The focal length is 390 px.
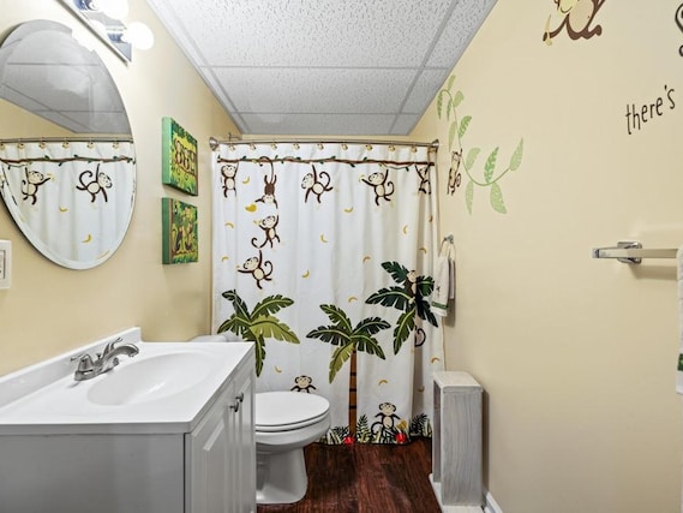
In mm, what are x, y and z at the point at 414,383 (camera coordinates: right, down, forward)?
(473, 822, 2512)

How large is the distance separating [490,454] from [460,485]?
0.20m

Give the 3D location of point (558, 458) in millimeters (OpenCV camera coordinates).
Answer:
(684, 635, 1227)

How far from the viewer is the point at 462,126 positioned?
204cm

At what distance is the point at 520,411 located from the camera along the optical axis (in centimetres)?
146

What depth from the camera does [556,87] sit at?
1.22m

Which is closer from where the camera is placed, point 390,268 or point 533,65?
point 533,65

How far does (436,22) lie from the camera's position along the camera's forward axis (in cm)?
177

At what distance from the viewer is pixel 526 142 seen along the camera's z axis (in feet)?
4.62

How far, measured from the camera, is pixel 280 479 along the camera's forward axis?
1.91m

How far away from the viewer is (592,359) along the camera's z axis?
106 centimetres

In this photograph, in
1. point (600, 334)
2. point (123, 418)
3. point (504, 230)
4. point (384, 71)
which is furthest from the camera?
point (384, 71)

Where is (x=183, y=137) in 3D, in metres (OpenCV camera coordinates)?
(-0.79, -0.59, 1.93)

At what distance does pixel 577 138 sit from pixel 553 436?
0.92 meters

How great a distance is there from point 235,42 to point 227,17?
20 cm

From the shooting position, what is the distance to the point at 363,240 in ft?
7.97

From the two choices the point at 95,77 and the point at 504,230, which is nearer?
the point at 95,77

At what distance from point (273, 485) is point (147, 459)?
4.29 ft

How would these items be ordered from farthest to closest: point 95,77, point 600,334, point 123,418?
1. point 95,77
2. point 600,334
3. point 123,418

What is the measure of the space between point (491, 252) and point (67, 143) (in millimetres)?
1619

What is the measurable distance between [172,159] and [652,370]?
186 centimetres

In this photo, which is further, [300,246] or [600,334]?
[300,246]

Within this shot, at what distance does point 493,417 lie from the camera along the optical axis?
169 cm
